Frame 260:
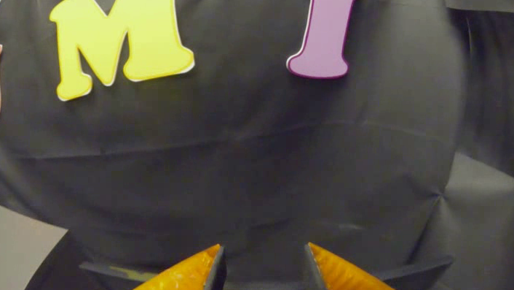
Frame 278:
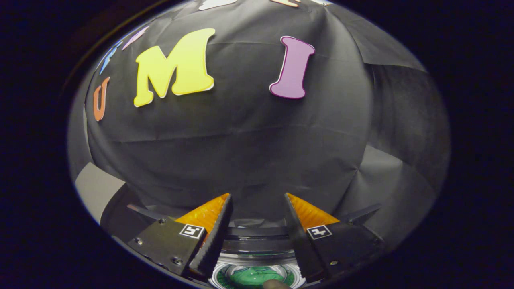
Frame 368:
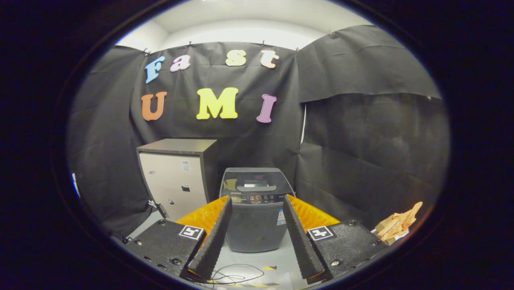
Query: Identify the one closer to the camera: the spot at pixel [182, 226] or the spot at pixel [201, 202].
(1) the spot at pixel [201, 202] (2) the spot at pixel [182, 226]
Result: 2
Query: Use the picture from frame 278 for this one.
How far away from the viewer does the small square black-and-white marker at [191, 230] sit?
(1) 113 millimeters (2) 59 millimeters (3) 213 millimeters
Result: 2
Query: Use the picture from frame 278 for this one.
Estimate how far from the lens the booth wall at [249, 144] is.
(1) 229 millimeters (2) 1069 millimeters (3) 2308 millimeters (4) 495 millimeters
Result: 4
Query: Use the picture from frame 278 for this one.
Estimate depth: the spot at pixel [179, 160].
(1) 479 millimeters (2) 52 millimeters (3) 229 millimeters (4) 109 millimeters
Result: 1
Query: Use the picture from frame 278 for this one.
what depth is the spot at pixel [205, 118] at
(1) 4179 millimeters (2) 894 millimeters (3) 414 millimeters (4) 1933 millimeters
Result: 3
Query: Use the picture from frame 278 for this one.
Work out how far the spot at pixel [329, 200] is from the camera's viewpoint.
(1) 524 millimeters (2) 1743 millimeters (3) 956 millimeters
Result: 1
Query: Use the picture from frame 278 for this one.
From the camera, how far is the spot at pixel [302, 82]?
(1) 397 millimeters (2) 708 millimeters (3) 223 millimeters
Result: 1
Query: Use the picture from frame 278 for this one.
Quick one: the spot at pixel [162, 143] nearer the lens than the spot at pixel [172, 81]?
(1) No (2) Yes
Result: 1
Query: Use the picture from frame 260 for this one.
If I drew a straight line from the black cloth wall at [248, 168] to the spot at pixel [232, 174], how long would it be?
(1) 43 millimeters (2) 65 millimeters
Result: 1
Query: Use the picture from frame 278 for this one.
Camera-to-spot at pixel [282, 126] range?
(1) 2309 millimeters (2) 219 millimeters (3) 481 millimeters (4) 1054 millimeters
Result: 3
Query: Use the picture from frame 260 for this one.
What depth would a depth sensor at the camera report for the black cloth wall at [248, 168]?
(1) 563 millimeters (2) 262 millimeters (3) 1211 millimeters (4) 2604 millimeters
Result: 1
